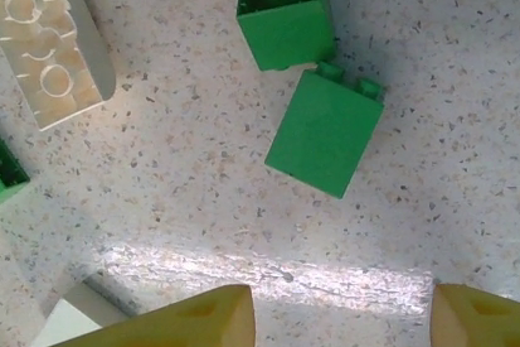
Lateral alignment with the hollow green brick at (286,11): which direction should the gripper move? left
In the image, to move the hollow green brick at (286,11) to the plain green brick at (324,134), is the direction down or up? down
